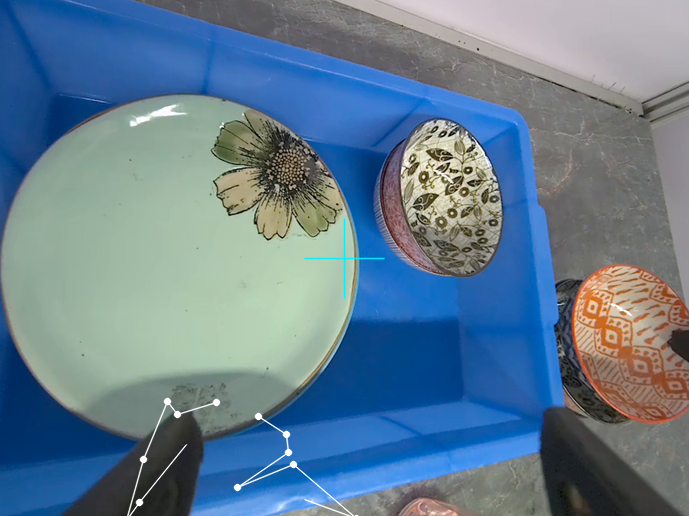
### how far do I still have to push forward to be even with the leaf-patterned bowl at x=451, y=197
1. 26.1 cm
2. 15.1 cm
1

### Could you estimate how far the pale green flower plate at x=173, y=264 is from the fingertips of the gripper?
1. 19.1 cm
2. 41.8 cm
1

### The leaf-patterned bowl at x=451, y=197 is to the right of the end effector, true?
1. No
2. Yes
2

